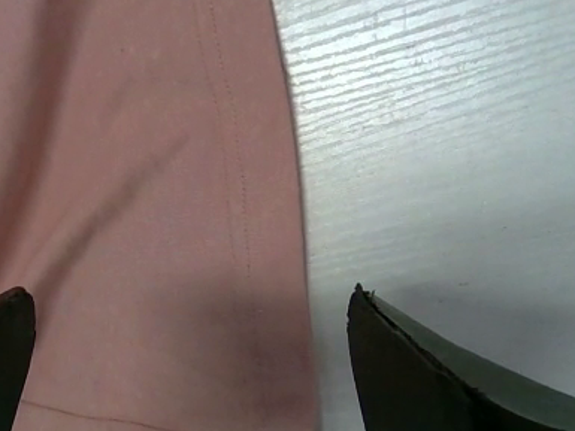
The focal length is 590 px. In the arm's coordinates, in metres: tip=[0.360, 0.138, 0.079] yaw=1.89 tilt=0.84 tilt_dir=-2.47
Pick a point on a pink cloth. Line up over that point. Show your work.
Pink cloth: pixel (11, 78)
Spot straight below the gripper: (262, 268)
Offset right in the image ≈ -0.101 m
Offset up in the image ≈ 0.070 m
Image right, in the arm's axes = (cos(yaw), sin(yaw)) = (cos(1.89), sin(1.89)) = (-0.314, 0.949)
Image up, in the arm's axes = (-sin(yaw), cos(yaw)) = (-0.949, -0.314)
Move = offset right · image right + offset up · image up = -0.101 · (-0.314, 0.949) + 0.070 · (-0.949, -0.314) = (-0.035, -0.118) m
New position = tip + move = (0.360, 0.138) + (-0.035, -0.118) = (0.325, 0.020) m
Length of the move = √((-0.035)² + (-0.118)²) = 0.123 m
Lined up to begin with (within 0.02 m)? 0.123 ≥ 0.02, so no
